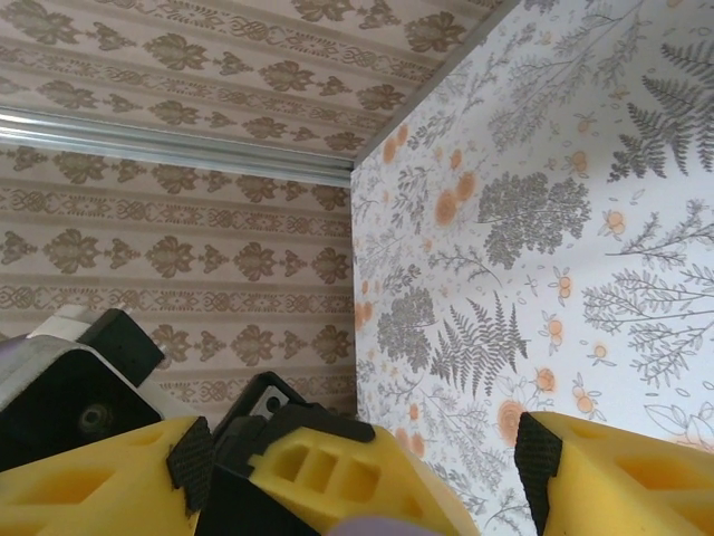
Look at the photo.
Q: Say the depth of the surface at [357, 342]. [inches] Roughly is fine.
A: 28 in.
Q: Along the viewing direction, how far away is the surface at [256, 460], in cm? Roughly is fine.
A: 13 cm.
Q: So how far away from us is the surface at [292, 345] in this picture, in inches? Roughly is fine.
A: 29 in.
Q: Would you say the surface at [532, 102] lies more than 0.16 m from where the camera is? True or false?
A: True.
